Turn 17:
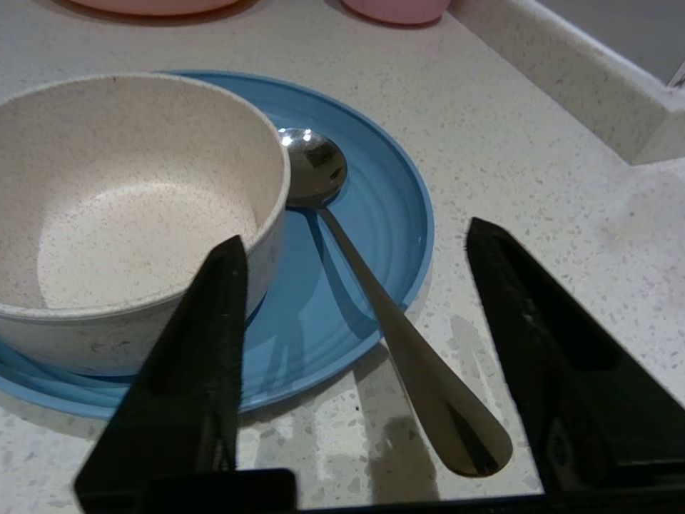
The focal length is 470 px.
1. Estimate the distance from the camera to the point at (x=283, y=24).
382 millimetres
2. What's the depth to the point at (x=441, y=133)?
298 millimetres
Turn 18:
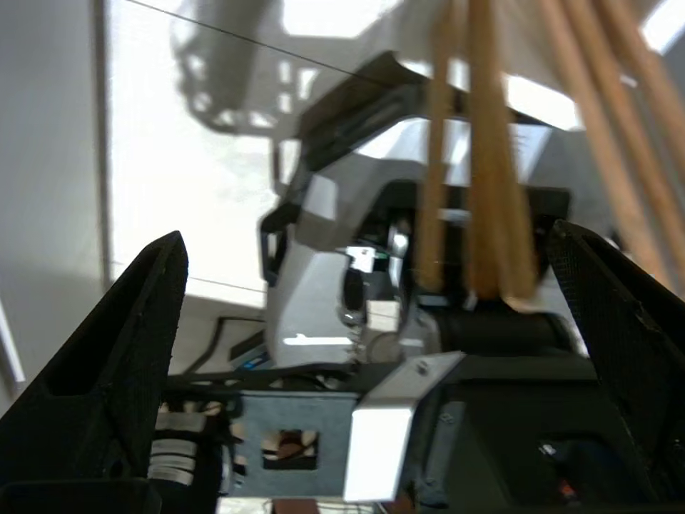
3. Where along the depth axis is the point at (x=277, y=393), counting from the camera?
400 millimetres
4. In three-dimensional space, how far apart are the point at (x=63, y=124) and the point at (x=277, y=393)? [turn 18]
456 millimetres
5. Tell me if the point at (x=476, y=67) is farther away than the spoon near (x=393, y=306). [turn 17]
Yes
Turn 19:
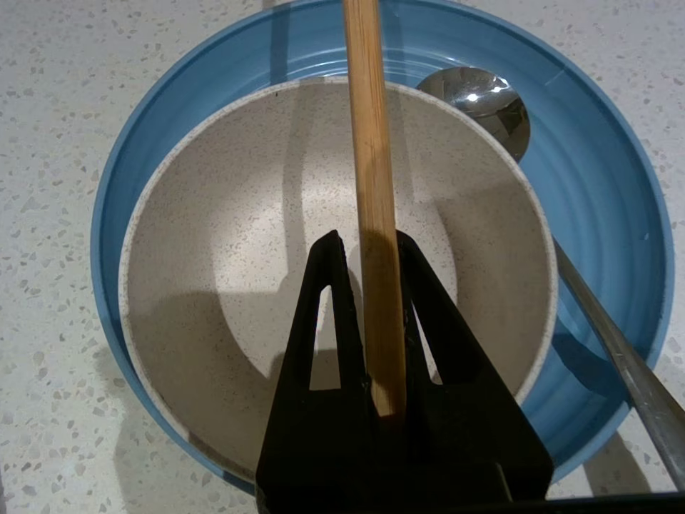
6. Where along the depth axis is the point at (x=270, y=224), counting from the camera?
177 millimetres
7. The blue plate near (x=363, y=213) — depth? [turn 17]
222 millimetres
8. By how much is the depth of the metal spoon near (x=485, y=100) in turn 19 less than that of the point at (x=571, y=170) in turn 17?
107 millimetres
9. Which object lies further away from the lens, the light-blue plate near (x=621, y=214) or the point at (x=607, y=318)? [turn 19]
The light-blue plate near (x=621, y=214)
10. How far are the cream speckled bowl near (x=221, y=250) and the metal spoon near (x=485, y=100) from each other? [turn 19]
117 millimetres
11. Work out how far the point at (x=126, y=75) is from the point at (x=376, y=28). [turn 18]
400 millimetres
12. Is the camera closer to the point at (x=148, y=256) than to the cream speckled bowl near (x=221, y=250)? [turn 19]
Yes
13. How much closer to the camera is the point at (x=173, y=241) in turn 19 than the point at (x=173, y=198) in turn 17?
65 millimetres
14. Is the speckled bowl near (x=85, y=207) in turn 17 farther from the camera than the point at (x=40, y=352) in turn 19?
Yes
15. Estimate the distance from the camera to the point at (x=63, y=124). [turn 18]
582 millimetres
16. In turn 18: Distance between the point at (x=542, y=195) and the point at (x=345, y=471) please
427 millimetres
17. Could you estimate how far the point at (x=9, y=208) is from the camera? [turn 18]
473 millimetres
